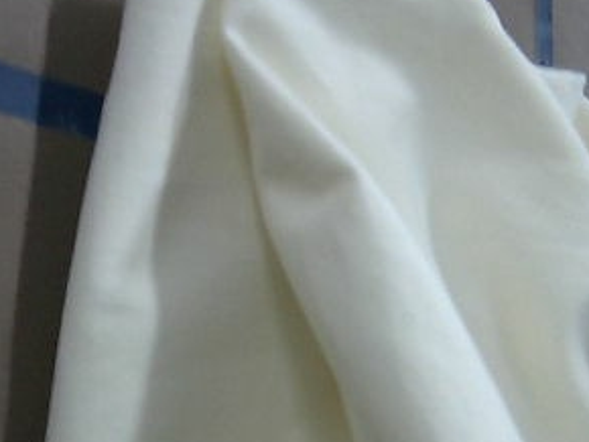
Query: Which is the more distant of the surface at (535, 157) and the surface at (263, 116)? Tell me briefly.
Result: The more distant is the surface at (535, 157).
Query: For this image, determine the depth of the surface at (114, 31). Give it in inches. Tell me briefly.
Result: 7.4 inches.
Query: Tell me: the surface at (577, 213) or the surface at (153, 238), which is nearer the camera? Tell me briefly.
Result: The surface at (153, 238) is nearer.
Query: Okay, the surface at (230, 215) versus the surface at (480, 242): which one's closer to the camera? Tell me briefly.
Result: The surface at (230, 215) is closer.
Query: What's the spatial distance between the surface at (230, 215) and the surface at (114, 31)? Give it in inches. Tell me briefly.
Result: approx 1.7 inches
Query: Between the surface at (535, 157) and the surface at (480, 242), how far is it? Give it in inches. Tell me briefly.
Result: approx 0.9 inches
